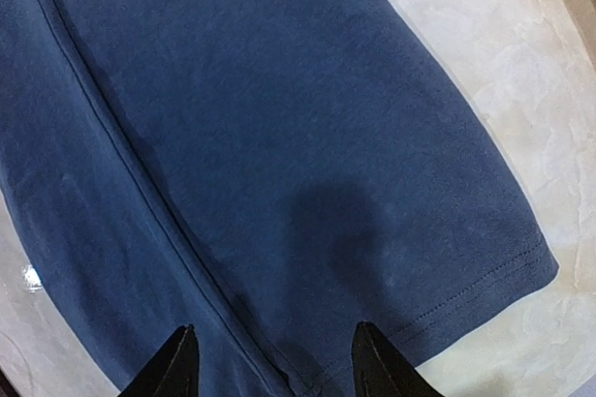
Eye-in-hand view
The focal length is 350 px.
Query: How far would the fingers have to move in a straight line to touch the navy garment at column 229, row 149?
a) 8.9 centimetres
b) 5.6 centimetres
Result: a
